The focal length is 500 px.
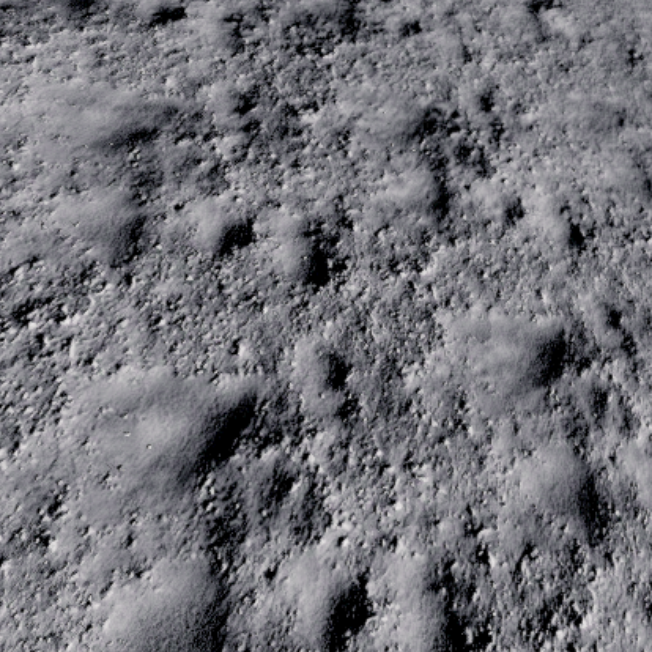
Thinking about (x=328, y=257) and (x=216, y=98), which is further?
(x=216, y=98)

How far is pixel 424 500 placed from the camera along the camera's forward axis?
4.97m

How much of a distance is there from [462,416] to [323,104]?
494 centimetres

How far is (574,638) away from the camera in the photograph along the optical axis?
4666mm

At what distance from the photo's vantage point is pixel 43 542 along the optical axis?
4.00 m

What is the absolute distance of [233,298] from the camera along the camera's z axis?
18.2 feet

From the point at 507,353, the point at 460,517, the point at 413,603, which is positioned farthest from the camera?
the point at 507,353

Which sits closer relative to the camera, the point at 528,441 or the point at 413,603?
the point at 413,603

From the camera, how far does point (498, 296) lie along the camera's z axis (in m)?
6.55

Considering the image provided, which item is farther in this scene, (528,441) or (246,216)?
(246,216)

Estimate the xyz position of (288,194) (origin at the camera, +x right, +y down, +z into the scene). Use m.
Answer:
(-0.47, -1.67, 6.51)

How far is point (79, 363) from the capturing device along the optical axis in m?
4.79

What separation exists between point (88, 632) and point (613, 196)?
9034mm

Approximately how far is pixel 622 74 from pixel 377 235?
24.6 feet

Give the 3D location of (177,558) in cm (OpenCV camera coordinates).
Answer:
(-126, 197, 418)

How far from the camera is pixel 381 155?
733 centimetres

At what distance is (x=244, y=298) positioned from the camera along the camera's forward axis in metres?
5.60

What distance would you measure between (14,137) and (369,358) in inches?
188

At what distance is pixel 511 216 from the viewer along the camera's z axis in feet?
24.2

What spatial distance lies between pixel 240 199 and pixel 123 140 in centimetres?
159

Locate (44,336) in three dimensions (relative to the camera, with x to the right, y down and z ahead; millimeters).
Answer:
(-2700, 106, 4836)

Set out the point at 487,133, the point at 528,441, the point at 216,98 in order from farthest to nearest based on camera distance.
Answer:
the point at 487,133 > the point at 216,98 > the point at 528,441

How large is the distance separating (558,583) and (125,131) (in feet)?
23.1
